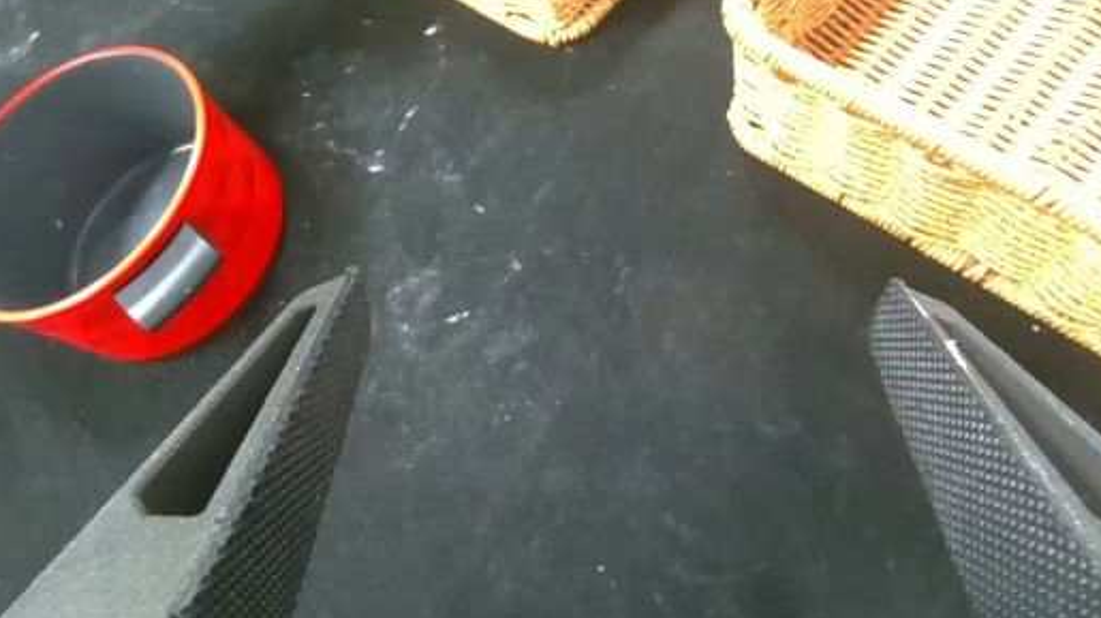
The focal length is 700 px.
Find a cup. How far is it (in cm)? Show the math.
Position in the image: (110, 227)
Opposite edges: (0, 109), (207, 334)
Apparent size = sqrt((207 - 0)^2 + (334 - 109)^2) = 306 px
True size: about 15.6 cm
Distance = focal length * true size / apparent size = 700 * 15.6 / 306 = 35.7 cm
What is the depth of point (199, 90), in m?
0.317
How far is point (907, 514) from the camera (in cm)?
24.5
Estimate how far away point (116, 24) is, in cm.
46.2
